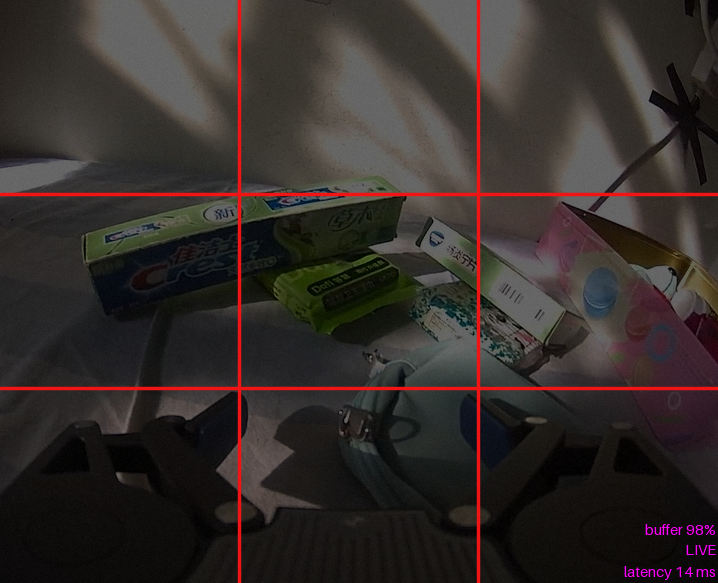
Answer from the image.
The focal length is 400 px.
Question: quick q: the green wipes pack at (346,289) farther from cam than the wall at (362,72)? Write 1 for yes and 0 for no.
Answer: 0

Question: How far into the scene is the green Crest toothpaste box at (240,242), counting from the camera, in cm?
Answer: The distance from the camera to the green Crest toothpaste box at (240,242) is 21.2 centimeters.

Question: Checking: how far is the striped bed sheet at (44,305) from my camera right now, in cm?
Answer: In camera coordinates, the striped bed sheet at (44,305) has a depth of 18.4 centimeters.

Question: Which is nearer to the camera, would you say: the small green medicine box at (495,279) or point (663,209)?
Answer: Between the small green medicine box at (495,279) and point (663,209), the one closer to the camera is the small green medicine box at (495,279).

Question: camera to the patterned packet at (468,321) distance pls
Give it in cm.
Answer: Looking through the camera, the patterned packet at (468,321) is about 23.0 centimeters away.

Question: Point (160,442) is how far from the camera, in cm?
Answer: The range from the camera to point (160,442) is 7.9 centimeters.

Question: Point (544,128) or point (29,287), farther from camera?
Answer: Between point (544,128) and point (29,287), the object deeper in the scene is point (544,128).

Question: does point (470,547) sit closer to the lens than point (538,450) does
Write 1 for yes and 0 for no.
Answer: 1

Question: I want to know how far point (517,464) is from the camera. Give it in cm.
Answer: The distance from the camera to point (517,464) is 7.4 centimeters.

